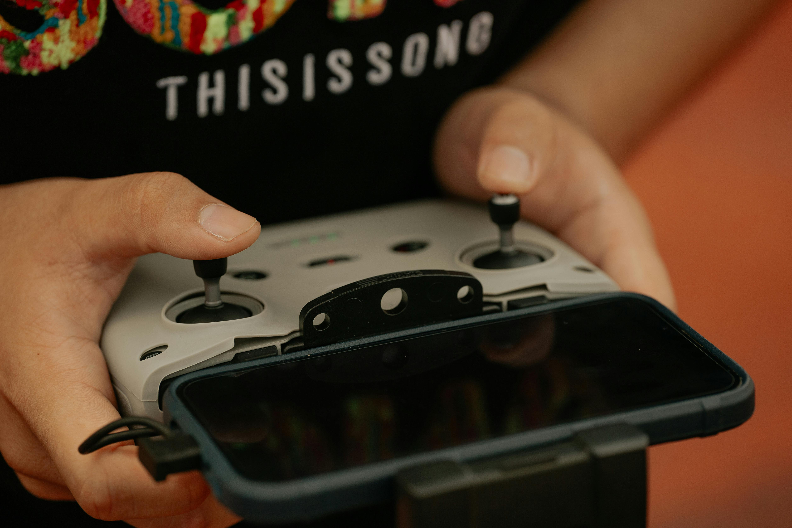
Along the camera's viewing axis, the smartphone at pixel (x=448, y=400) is 301 mm out.
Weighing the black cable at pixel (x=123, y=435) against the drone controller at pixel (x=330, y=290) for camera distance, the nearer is the black cable.
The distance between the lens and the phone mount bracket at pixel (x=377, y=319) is 334 mm.
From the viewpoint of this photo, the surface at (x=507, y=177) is 374 mm away.
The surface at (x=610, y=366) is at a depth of 315 mm.
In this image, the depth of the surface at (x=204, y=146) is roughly 425 mm.
